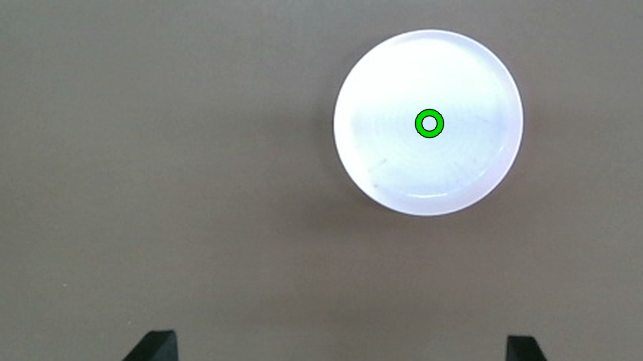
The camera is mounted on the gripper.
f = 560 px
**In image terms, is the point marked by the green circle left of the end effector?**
Nope.

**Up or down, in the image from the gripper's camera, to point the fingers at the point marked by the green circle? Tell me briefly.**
Needs to go up.

